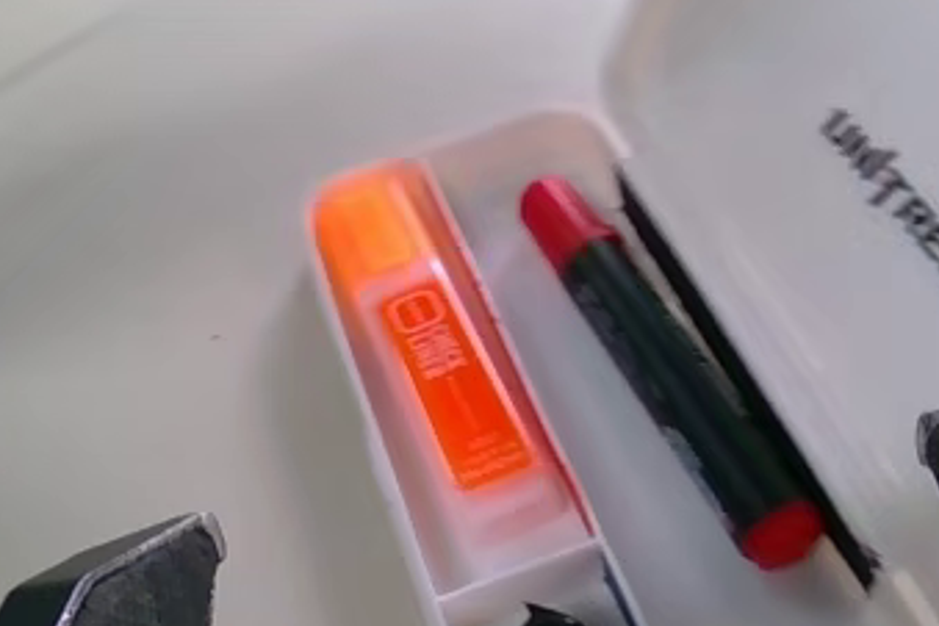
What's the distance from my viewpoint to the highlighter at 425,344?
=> about 25.4 centimeters
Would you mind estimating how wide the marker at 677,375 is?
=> about 1.9 centimeters
